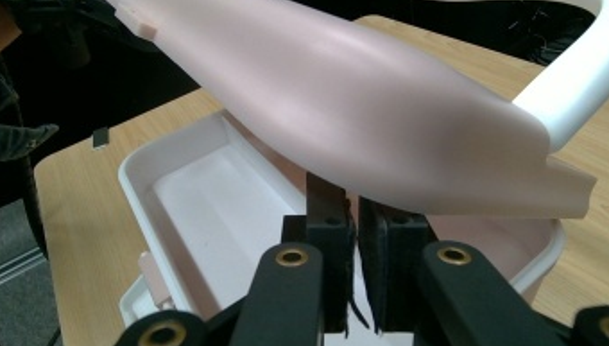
The spot at (233, 104) — depth? Use mm. Digits only.

101

The spot at (228, 275) — depth? Use mm. Digits only.

208

The spot at (430, 106) — depth? Use mm. Digits only.

73

The spot at (394, 115) — depth? Use mm. Digits only.

74

The spot at (274, 108) — depth? Use mm. Digits only.

87

